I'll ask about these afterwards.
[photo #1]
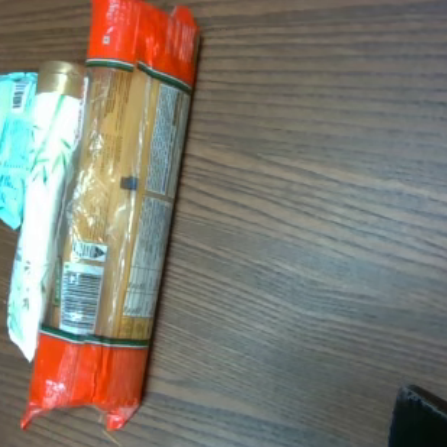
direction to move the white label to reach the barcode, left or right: left
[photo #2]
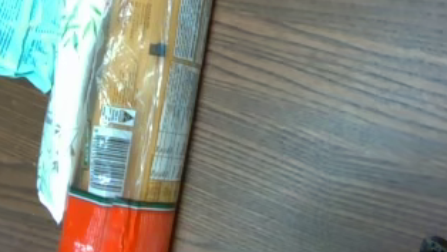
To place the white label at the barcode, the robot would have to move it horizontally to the left in the image.
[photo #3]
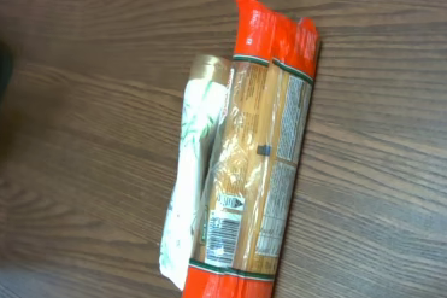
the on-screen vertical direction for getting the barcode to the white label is up
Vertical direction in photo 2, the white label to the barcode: down.
